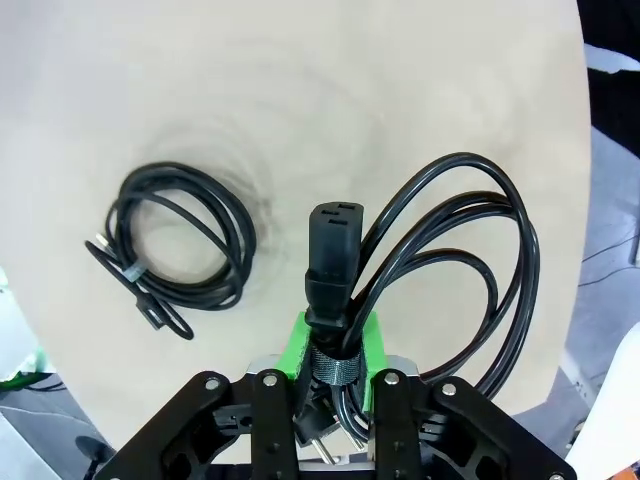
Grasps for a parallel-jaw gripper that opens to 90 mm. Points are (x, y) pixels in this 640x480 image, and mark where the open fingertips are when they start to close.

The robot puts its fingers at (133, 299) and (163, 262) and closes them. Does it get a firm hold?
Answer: Yes

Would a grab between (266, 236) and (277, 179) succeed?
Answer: No

